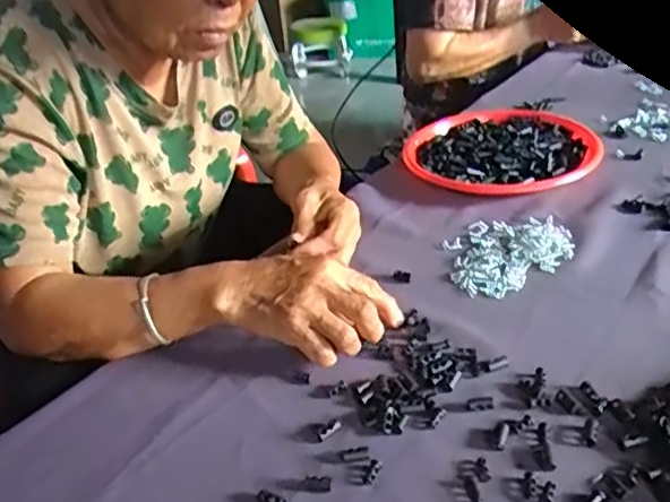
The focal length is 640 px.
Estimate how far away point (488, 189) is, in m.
0.803
